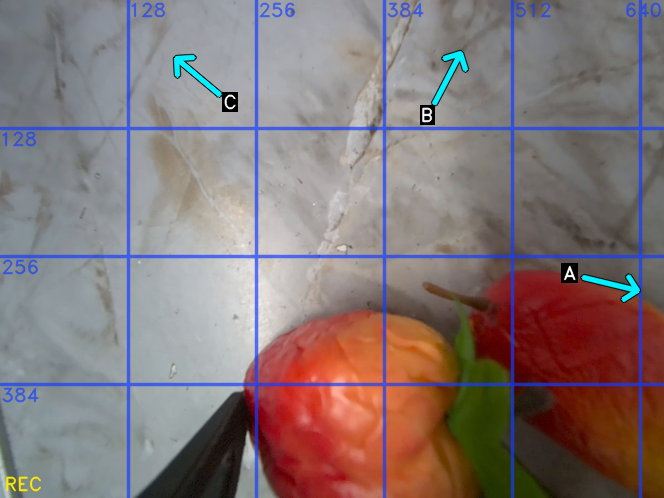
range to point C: 10.8 centimetres
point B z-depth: 9.4 centimetres
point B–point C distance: 10.4 centimetres
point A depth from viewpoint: 9.0 centimetres
